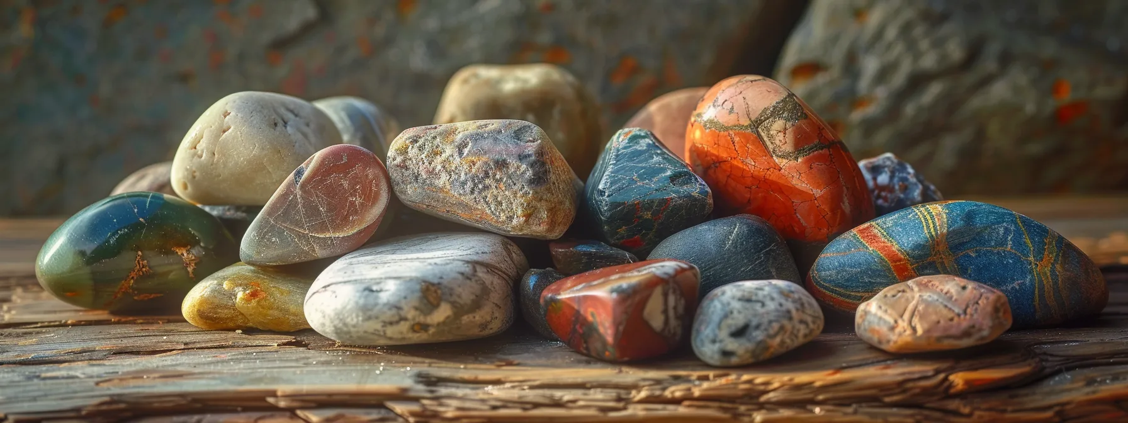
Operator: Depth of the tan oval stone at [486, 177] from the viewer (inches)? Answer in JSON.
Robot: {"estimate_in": 6.7}
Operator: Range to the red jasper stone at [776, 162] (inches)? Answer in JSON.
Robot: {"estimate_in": 7.2}
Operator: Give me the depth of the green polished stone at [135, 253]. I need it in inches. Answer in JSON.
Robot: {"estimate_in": 7.2}
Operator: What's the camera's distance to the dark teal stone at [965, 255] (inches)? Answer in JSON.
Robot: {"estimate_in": 6.6}
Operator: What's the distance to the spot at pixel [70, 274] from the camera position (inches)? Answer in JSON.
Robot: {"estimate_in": 7.2}
